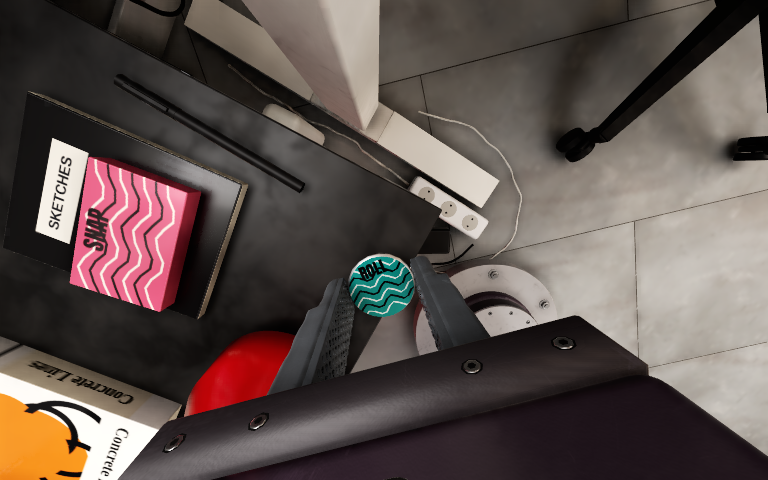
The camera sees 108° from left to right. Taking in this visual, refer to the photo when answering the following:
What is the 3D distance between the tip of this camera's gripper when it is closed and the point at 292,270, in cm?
9.0

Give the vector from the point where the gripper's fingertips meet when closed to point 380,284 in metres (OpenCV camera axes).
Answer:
(-0.001, -0.001, -0.006)

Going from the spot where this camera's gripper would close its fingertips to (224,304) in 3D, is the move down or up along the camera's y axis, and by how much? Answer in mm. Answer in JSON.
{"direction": "down", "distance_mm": 26}

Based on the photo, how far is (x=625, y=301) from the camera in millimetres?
746

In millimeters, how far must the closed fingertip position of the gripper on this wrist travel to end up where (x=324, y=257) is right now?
69

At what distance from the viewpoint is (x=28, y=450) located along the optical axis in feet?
0.771

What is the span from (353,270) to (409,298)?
0.132 feet

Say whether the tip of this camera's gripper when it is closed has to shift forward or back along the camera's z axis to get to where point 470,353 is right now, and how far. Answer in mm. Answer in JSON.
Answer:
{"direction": "back", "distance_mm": 116}

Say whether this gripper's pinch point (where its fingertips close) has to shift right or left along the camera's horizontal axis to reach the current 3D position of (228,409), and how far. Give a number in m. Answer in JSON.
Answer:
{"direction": "left", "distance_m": 0.038}

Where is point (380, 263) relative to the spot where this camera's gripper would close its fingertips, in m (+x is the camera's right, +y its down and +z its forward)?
(-0.001, -0.015, -0.009)

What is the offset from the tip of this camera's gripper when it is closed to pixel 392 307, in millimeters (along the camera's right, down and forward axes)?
(7, 15, -2)

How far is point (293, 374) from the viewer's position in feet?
0.313

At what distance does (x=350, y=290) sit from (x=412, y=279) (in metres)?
0.040

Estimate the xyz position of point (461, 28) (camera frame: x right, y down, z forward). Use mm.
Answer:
(163, -444, 589)

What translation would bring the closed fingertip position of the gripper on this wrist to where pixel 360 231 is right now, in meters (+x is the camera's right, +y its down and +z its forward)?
(-0.017, -0.036, 0.043)

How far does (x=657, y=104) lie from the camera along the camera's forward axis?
24.93 inches

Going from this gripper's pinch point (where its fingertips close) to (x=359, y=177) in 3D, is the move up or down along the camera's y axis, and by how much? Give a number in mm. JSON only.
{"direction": "up", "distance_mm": 77}

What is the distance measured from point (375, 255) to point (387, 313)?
4.0 cm

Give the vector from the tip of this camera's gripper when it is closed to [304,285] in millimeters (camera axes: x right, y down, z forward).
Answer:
(-65, 9, 53)

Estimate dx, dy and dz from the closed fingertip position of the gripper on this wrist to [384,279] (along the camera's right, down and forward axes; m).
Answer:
(0.002, -0.004, -0.007)
